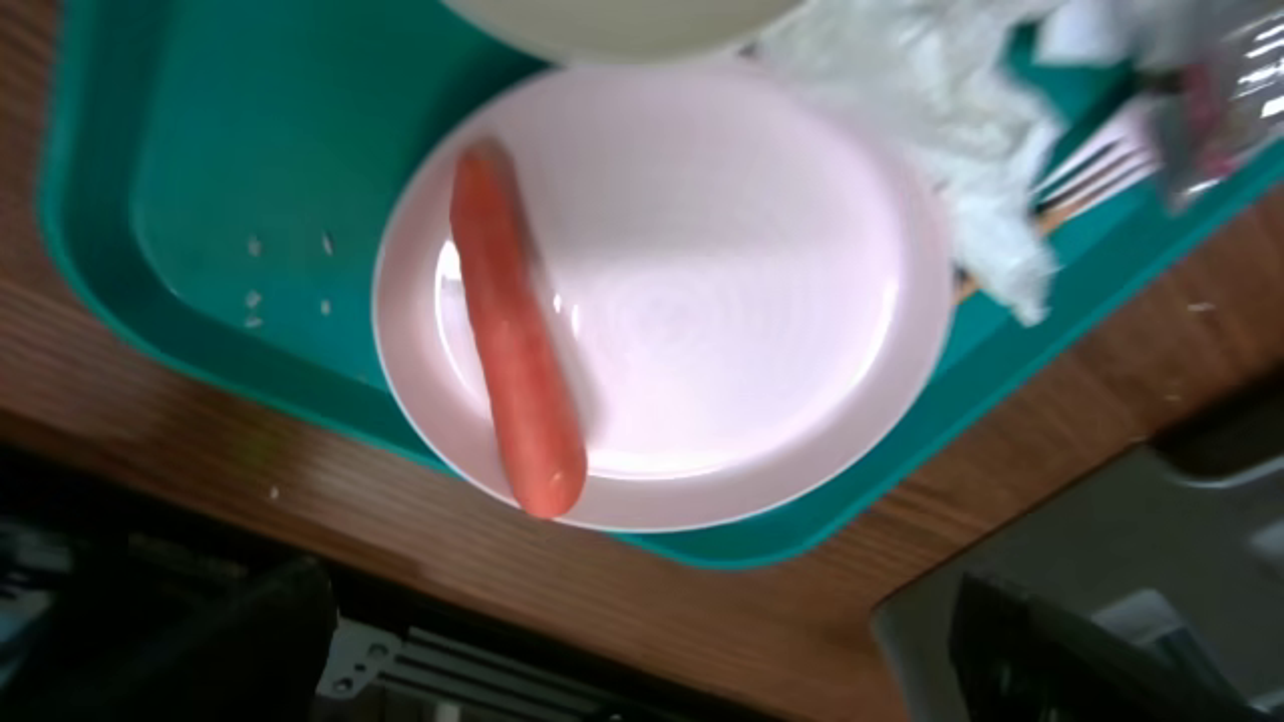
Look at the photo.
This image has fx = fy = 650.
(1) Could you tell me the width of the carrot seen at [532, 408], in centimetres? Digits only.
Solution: 2.2
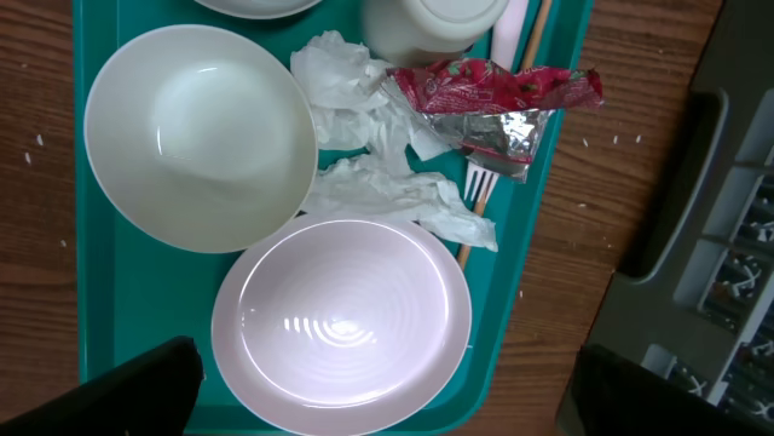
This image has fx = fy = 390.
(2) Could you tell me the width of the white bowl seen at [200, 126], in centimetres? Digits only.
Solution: 11.7
